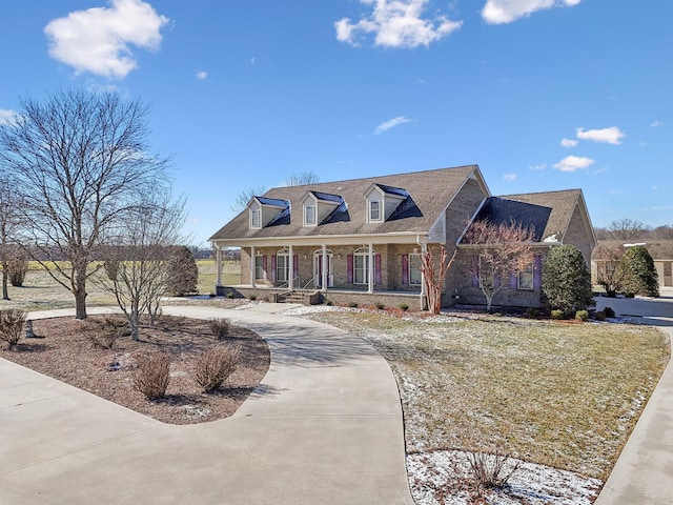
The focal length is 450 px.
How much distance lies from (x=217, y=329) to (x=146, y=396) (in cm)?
567

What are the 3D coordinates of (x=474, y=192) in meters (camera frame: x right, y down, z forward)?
(7.11, -3.11, 22.91)

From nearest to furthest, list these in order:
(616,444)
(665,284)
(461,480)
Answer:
(461,480)
(616,444)
(665,284)

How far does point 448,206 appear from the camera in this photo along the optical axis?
20719mm

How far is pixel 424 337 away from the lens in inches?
526

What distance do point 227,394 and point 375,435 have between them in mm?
3007

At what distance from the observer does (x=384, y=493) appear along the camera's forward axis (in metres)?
4.39

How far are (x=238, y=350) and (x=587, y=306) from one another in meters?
14.9

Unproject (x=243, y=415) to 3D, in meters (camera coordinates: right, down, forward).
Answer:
(-1.38, 2.41, 6.61)

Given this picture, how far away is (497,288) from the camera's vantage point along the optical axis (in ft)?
62.5

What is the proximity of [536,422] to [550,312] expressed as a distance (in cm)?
1301

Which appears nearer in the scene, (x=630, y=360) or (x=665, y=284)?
(x=630, y=360)

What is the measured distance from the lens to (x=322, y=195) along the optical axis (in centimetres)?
2438

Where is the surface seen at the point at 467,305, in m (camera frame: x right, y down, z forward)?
(6.19, 2.51, 21.06)

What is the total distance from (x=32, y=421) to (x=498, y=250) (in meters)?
17.3

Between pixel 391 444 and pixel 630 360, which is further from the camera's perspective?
pixel 630 360

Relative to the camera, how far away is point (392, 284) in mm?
22422

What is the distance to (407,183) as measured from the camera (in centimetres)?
2427

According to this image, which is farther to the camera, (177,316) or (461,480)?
(177,316)

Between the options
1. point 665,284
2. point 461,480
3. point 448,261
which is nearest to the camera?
point 461,480

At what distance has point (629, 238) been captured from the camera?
66.4m

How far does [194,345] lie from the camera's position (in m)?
11.9

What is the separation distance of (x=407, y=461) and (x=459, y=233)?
57.2 ft
